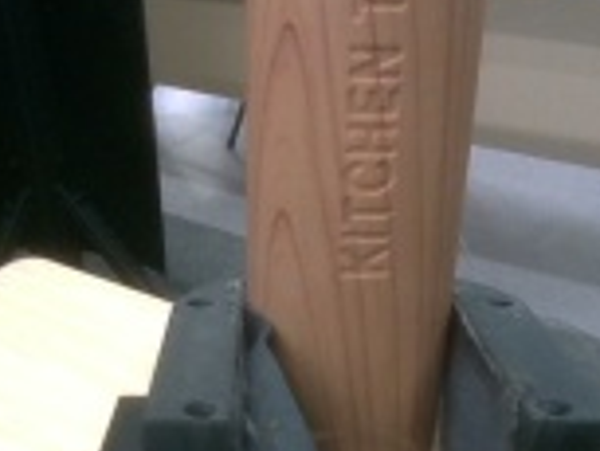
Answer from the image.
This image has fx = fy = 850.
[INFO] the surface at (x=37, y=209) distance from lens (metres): 1.43
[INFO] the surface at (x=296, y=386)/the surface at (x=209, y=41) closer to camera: surface at (x=296, y=386)
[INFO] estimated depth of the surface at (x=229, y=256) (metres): 1.97
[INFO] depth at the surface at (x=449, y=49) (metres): 0.09
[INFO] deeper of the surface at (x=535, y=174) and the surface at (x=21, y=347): surface at (x=535, y=174)
